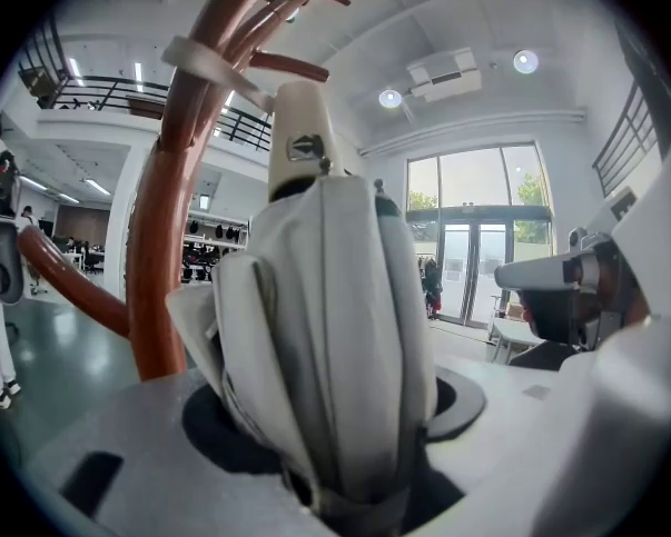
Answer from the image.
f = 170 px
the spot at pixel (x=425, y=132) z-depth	317.1cm
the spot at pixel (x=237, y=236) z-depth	286.4cm
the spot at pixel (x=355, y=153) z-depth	442.4cm
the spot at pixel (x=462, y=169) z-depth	319.0cm
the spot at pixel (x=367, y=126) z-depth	414.1cm
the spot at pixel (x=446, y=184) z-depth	347.1cm
